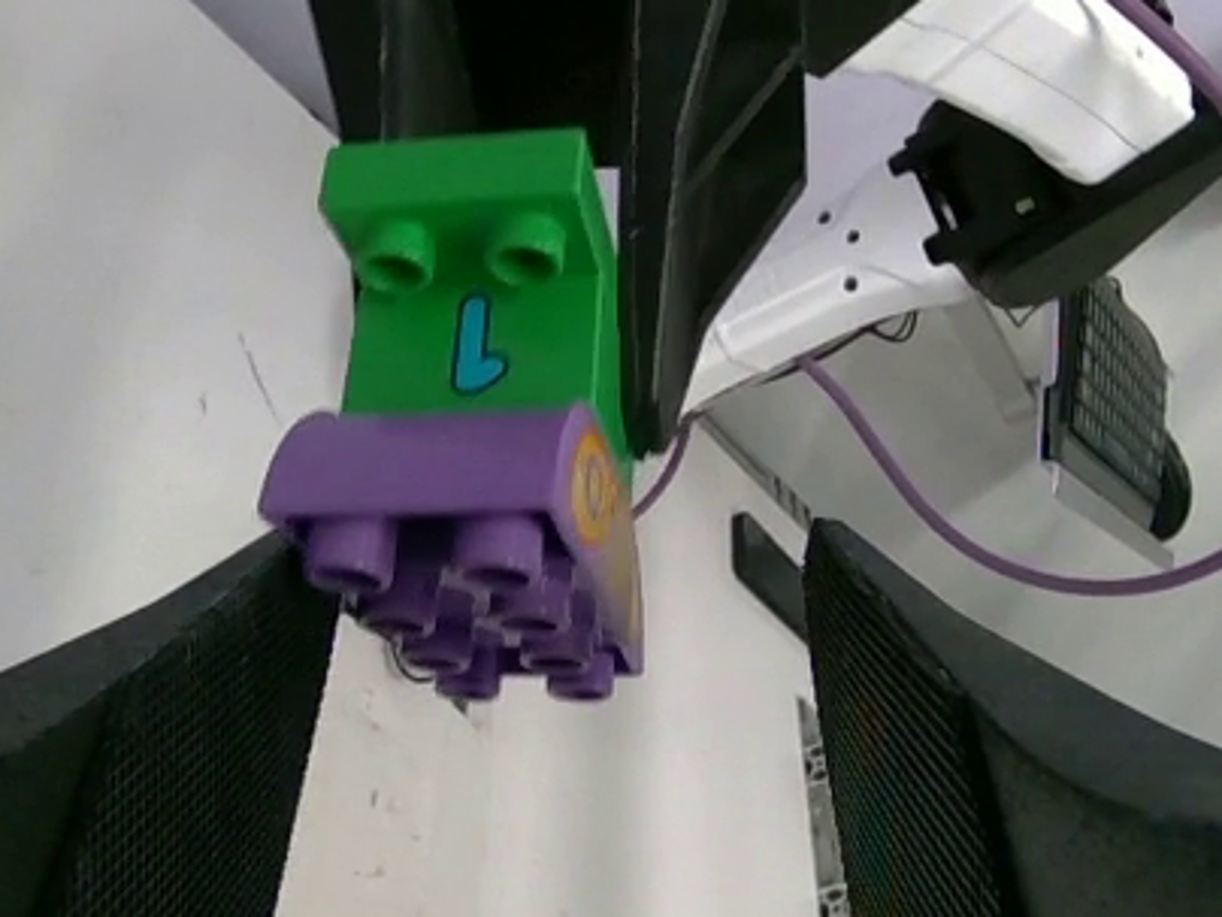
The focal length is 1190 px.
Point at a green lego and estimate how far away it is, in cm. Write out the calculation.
Location: (479, 249)
Edges: (354, 320), (614, 300)
Size in the image = sqrt((614 - 354)^2 + (320 - 300)^2) = 261 px
Physical size ≈ 3.1 cm
Distance = focal length * physical size / size in the image = 1190 * 3.1 / 261 = 14.1 cm
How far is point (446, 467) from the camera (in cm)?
11.9
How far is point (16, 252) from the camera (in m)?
0.539
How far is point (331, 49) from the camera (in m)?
0.171
